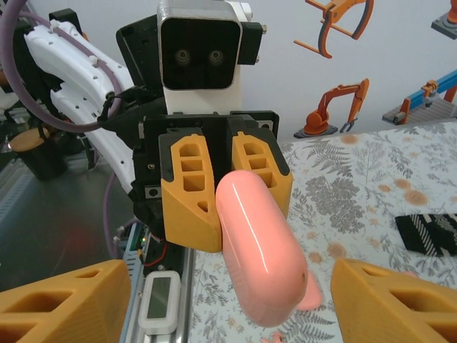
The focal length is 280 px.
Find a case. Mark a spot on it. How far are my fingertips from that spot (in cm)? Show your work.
Where the fingertips would meet: at (231, 273), depth: about 9.4 cm
Case: at (260, 250), depth: about 9.6 cm
Ahead = object depth - fingertip depth = 9.6 - 9.4 = 0.2 cm
Right of the fingertips: about 1.0 cm
Down from the fingertips: about -0.7 cm
Straight-line distance = sqrt(ahead^2 + right^2 + down^2) = sqrt(0.2^2 + 1.0^2 + (-0.7)^2) = 1.2 cm
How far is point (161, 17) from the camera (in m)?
0.134
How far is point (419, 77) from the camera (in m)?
0.705
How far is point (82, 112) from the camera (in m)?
0.387
